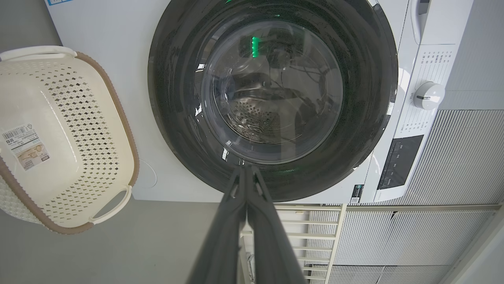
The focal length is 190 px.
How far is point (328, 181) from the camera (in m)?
0.41
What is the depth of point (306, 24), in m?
0.32
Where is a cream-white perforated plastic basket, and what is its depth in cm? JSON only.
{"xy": [69, 157], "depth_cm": 40.4}
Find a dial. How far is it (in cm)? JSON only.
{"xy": [429, 95], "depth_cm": 32.7}
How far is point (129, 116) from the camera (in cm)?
42.9
